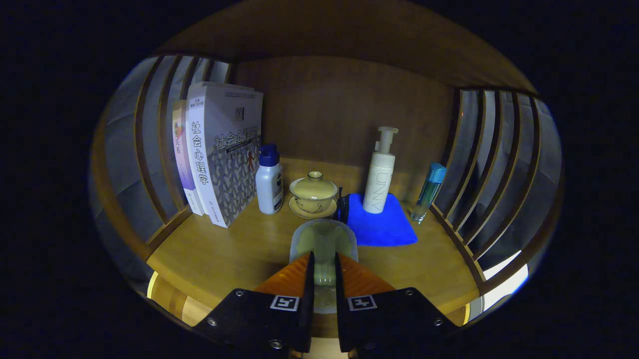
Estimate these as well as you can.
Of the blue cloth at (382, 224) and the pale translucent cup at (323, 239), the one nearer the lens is the pale translucent cup.
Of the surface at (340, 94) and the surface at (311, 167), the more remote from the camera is the surface at (311, 167).
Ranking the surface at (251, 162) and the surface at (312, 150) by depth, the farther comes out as the surface at (312, 150).
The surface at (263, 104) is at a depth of 11 inches.
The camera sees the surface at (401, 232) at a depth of 9 inches.
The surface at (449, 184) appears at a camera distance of 12 inches.
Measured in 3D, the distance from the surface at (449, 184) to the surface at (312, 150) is 13 inches.
